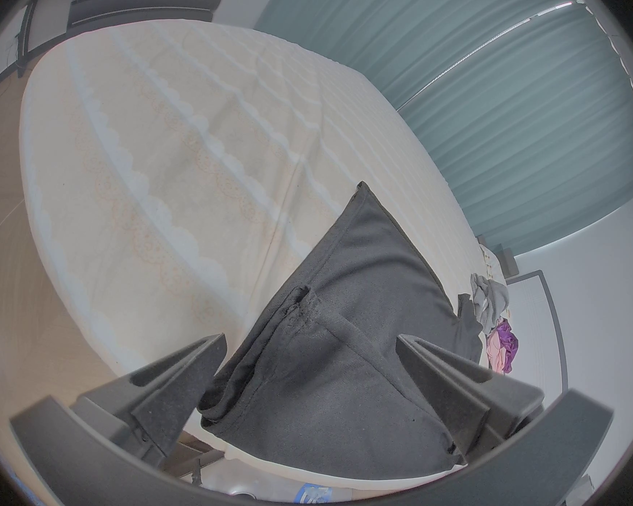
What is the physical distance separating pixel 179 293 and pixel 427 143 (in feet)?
5.621

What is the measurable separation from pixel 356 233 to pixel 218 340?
0.177 m

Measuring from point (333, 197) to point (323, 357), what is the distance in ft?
0.572

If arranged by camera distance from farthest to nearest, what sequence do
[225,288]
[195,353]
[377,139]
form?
1. [377,139]
2. [225,288]
3. [195,353]

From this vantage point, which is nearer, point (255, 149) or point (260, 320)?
point (260, 320)

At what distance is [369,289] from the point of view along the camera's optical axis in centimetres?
19.8

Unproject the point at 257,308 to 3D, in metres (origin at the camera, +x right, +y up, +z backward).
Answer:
(-0.042, -0.040, -0.128)

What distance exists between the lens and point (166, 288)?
95 millimetres

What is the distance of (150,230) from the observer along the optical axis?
0.097 m

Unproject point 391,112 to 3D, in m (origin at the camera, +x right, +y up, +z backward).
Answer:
(0.387, 0.718, -0.784)

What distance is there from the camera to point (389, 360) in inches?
7.12

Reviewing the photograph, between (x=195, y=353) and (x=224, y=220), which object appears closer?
(x=195, y=353)

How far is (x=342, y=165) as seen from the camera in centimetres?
26.4

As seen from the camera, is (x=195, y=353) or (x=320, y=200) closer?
(x=195, y=353)

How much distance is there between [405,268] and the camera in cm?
25.9

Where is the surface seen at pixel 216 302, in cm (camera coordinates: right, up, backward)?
(-6.5, -3.3, -11.2)

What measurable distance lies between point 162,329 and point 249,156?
163 mm

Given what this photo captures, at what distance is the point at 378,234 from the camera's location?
0.244 meters

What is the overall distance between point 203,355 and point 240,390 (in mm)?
46

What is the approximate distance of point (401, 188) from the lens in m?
0.387

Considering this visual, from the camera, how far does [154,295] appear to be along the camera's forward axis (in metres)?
0.089

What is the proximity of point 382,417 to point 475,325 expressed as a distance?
1.479ft

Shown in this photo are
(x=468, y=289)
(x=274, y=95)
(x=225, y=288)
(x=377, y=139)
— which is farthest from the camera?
(x=468, y=289)
